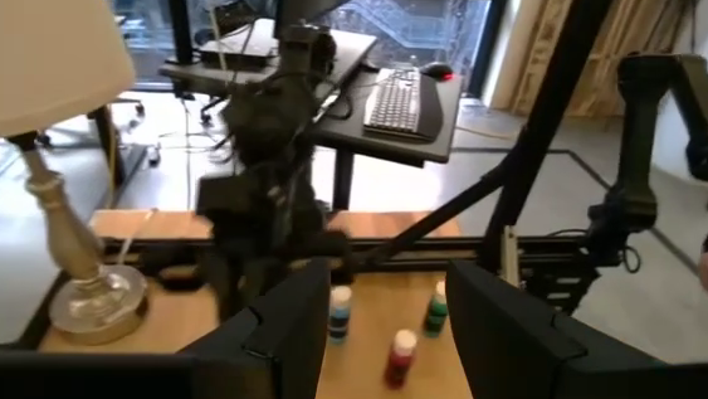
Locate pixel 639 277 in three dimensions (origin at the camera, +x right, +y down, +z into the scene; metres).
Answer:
(1.415, 0.387, 2.008)

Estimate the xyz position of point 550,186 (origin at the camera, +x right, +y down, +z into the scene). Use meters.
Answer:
(1.276, -0.081, 2.652)

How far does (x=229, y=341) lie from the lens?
0.061 meters

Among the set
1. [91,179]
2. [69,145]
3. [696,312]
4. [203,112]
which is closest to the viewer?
[696,312]

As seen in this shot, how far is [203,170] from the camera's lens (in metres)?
2.401

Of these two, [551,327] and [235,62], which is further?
[235,62]

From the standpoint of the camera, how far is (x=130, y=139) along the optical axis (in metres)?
2.563

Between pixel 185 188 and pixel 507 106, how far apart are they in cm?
270.6

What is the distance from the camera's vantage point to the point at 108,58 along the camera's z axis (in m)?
0.390

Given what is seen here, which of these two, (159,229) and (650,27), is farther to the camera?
(650,27)

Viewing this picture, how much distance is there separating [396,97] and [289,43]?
68.9 cm

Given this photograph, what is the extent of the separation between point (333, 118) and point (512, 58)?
274.6 cm

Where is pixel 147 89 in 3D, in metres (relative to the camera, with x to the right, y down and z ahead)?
(-1.685, -0.893, 3.294)

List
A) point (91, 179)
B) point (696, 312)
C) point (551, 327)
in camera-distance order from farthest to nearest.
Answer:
point (91, 179) > point (696, 312) > point (551, 327)

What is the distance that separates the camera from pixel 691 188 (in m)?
2.795

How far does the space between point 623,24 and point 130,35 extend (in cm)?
384.8

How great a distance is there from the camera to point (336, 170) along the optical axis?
173.9 centimetres

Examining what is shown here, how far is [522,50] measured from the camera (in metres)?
3.259

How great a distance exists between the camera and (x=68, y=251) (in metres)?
0.516

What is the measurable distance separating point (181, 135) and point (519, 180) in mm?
2566

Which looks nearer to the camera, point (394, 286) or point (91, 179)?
point (394, 286)

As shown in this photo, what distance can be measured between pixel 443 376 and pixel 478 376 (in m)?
0.561

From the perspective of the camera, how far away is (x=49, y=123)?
0.346 meters
